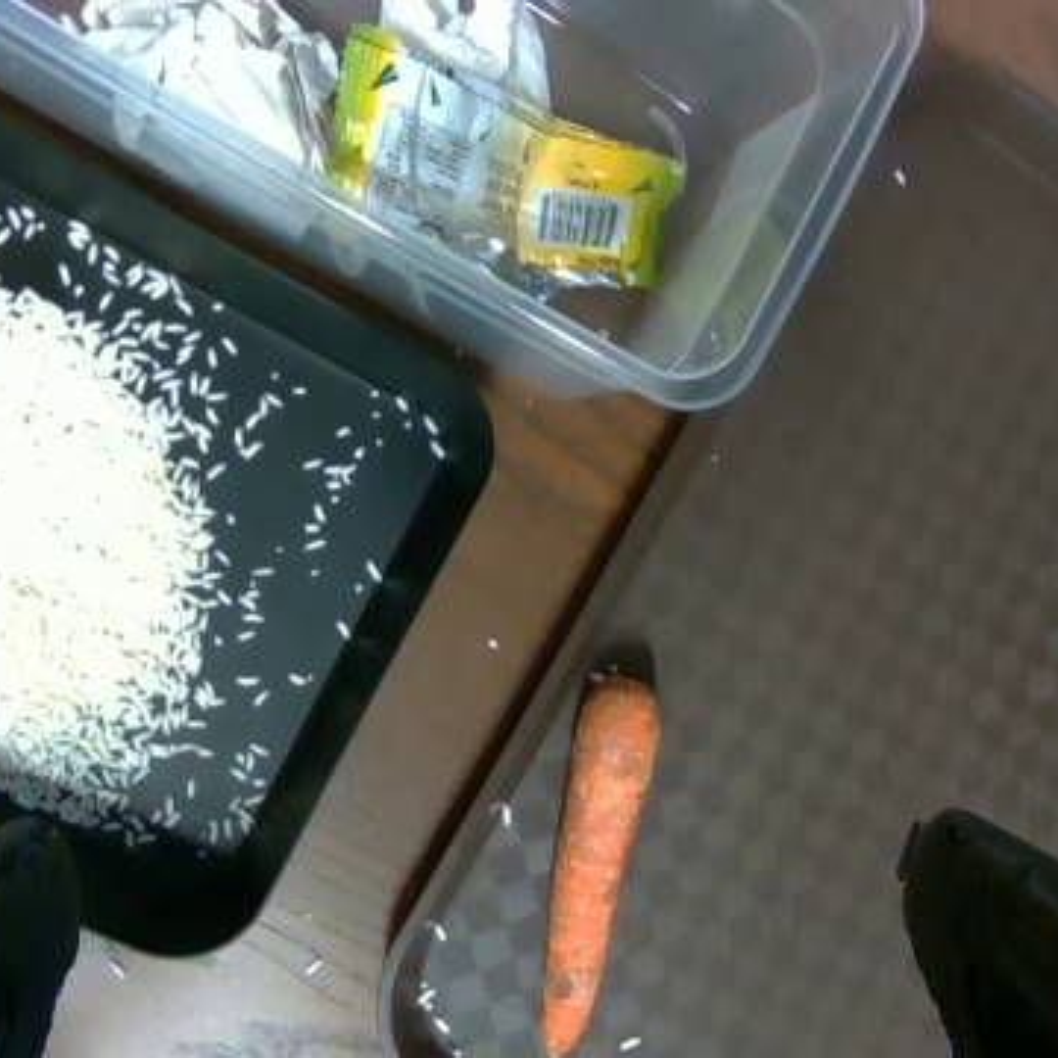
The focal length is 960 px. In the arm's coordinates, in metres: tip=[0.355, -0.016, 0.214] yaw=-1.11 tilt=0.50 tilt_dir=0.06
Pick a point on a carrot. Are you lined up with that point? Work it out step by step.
Carrot: at (615, 736)
Spot straight below the gripper: (337, 633)
Offset right in the picture ≈ 0.086 m
Offset up in the picture ≈ -0.031 m
Picture right, in the arm's axes = (cos(yaw), sin(yaw)) = (cos(-1.11), sin(-1.11)) = (0.445, -0.896)
Picture up, in the arm's axes = (-sin(yaw), cos(yaw)) = (0.896, 0.445)
Move = offset right × picture right + offset up × picture up = 0.086 × (0.445, -0.896) + (-0.031) × (0.896, 0.445) = (0.010, -0.091) m
New position = tip + move = (0.355, -0.016) + (0.010, -0.091) = (0.365, -0.107) m
Distance to move = √(0.010² + (-0.091)²) = 0.092 m
Lined up (within 0.02 m)? 0.092 ≥ 0.02, so no
